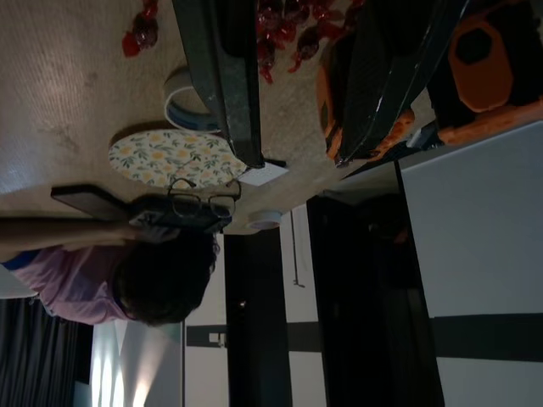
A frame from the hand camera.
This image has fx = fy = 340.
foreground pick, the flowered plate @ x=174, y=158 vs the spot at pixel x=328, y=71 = spot at pixel x=328, y=71
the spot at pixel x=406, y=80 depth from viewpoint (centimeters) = 7.0
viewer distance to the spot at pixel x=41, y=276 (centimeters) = 76.5
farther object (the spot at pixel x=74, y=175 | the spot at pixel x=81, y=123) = spot at pixel x=74, y=175
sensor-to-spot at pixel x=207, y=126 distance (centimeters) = 38.6
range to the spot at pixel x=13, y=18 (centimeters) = 25.3
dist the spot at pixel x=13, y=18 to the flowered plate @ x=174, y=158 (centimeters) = 24.6
